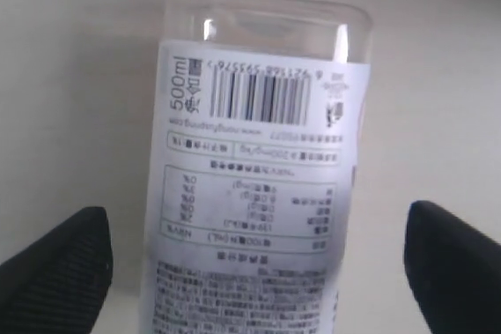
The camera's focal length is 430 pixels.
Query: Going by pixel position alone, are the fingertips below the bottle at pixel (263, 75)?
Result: yes
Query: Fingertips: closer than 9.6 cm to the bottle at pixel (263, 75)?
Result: yes
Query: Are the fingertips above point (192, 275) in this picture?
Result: yes
